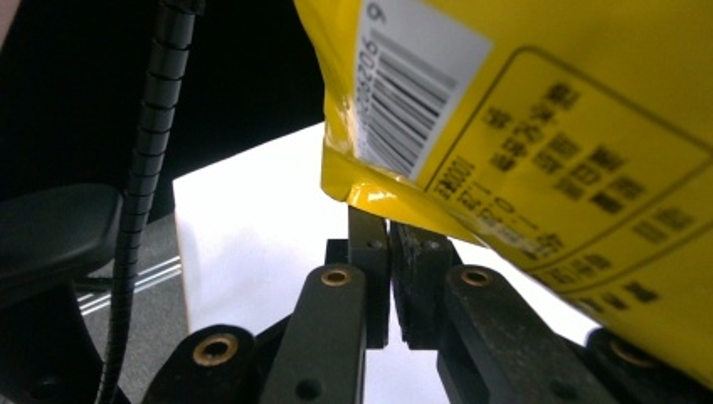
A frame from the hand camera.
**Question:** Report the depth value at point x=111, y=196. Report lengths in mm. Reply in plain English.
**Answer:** Estimated at 255 millimetres.

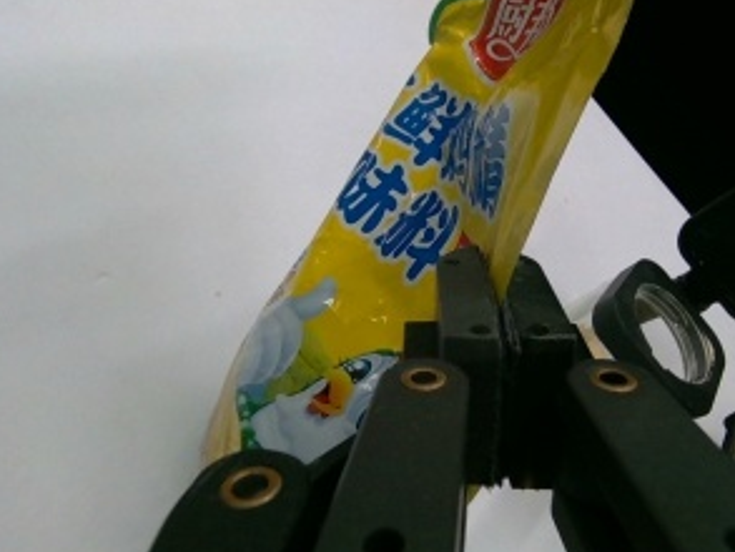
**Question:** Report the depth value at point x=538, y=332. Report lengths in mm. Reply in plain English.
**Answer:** Estimated at 83 millimetres.

